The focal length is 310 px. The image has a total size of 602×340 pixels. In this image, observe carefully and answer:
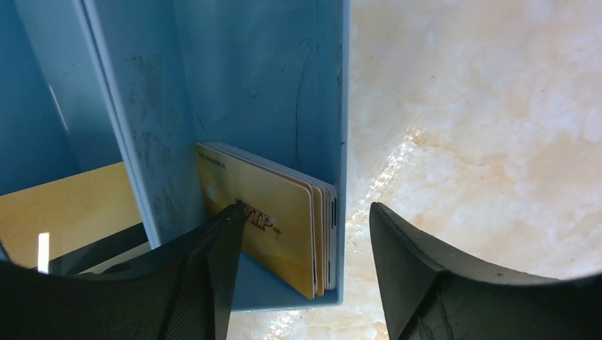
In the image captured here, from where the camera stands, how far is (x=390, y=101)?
6.75 inches

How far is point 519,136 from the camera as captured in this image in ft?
0.591

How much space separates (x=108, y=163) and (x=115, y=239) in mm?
52

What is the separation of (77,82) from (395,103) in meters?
0.170

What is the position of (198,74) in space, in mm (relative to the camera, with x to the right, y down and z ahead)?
(-54, -50, 164)

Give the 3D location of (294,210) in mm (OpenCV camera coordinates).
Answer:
(-3, 16, 124)

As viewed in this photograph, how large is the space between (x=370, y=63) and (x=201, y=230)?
119 mm

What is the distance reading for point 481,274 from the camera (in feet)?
0.210

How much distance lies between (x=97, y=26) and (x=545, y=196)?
25.0 cm

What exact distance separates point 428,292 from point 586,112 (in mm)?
176

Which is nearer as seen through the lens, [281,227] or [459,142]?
[281,227]

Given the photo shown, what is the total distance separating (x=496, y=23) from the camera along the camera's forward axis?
0.155m

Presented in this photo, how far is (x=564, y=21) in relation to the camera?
6.09 inches

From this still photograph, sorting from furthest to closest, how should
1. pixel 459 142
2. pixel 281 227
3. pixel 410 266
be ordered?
pixel 459 142, pixel 281 227, pixel 410 266

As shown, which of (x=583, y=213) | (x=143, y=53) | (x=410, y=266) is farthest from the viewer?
(x=583, y=213)

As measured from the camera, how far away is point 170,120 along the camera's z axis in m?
0.136

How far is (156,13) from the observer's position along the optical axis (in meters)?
0.128

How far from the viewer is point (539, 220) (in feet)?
0.673

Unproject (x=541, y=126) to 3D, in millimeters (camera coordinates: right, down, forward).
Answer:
(141, -26, 177)

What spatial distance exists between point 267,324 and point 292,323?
0.020 m

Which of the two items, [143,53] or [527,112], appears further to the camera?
[527,112]

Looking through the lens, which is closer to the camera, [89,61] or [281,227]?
[281,227]

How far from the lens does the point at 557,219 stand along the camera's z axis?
0.205m
